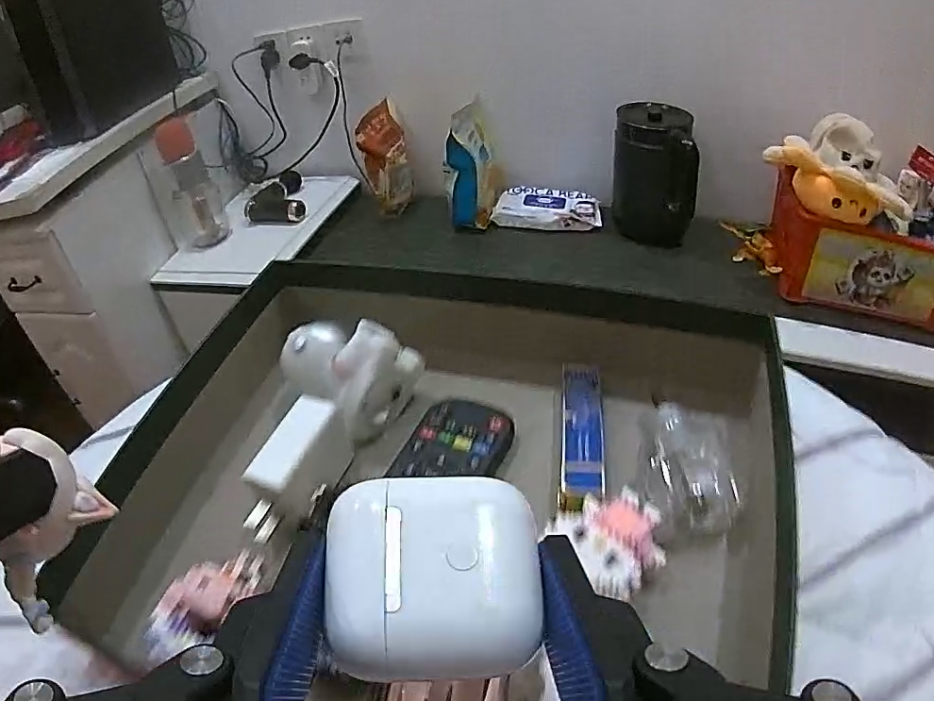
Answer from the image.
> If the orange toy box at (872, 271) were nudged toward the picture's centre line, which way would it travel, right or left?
left
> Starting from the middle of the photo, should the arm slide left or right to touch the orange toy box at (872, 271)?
right
